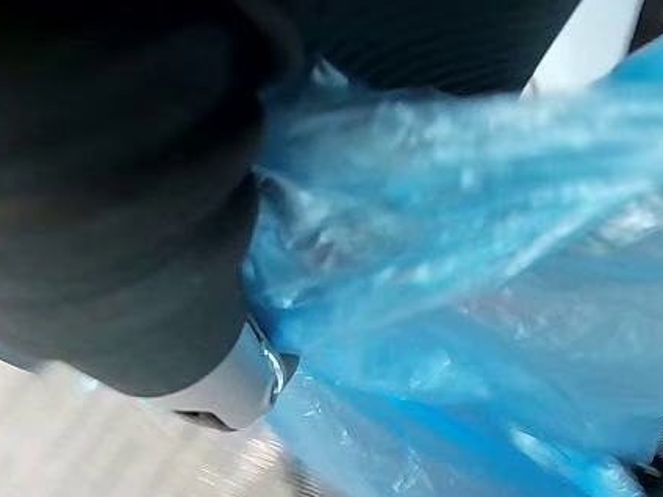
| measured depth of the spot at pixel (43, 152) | 0.050 m |
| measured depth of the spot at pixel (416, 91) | 0.083 m |
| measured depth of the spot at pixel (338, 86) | 0.083 m |
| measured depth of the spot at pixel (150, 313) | 0.074 m |
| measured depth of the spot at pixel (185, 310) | 0.078 m |
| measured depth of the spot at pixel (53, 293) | 0.064 m |
